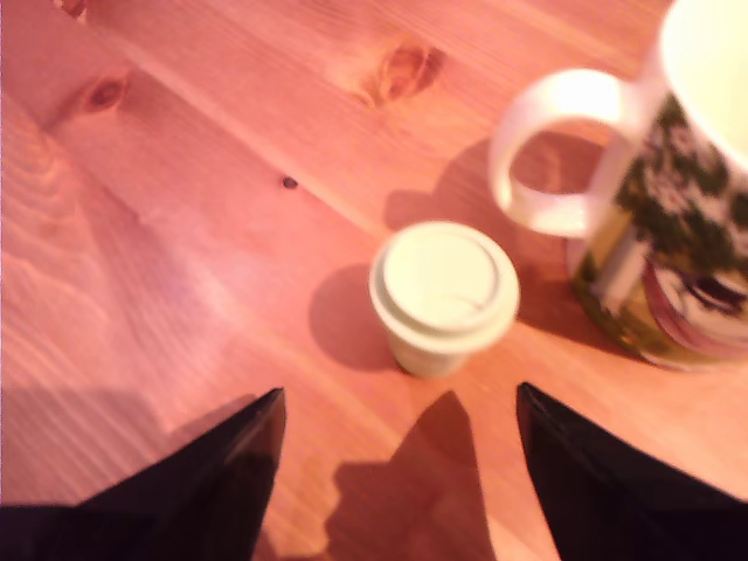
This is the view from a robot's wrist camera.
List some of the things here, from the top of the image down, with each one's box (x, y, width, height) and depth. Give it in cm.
white floral mug: [490, 0, 258, 369]; 12.7 cm
small white cup: [369, 222, 150, 156]; 12.6 cm

